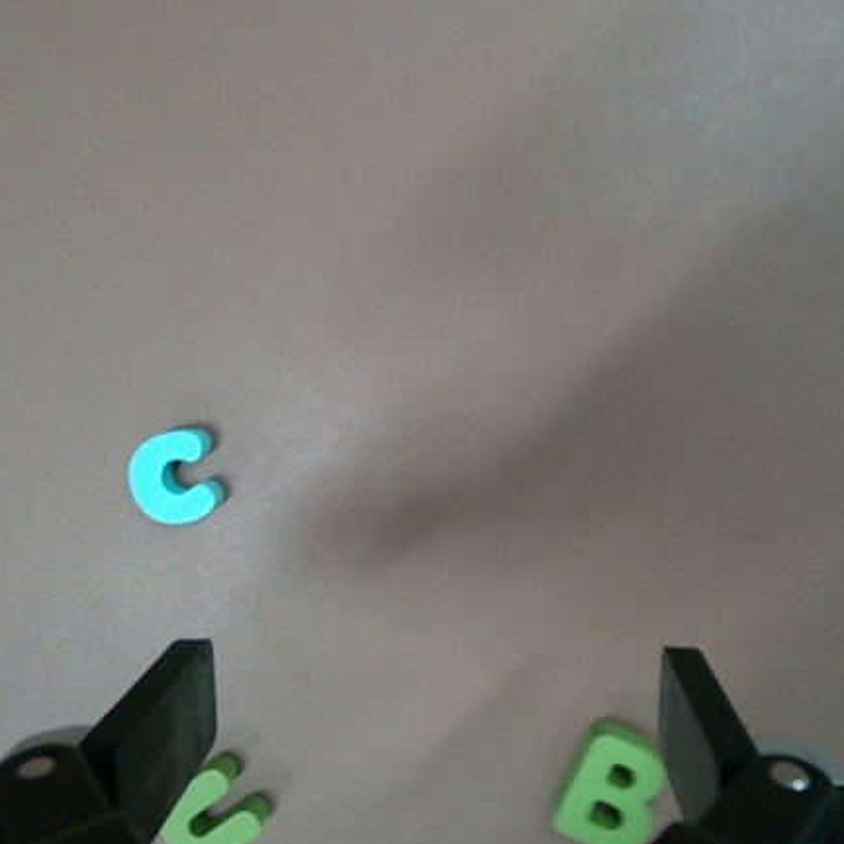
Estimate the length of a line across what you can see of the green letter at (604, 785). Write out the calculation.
Real size ≈ 2.3 cm
Opposite edges: (572, 771), (647, 804)
Size in pixels = √((647 − 572)² + (804 − 771)²) = 82 px
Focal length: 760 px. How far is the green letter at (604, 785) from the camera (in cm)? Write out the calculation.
Depth = focal length × real size / size in pixels = 760 × 2.3 / 82 = 21.3 cm
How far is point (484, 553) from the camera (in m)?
0.21
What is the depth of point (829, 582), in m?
0.21
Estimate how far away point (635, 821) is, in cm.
20.5
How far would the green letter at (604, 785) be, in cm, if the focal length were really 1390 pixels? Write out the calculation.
Depth = focal length × real size / size in pixels = 1390 × 2.3 / 82 = 39.0 cm
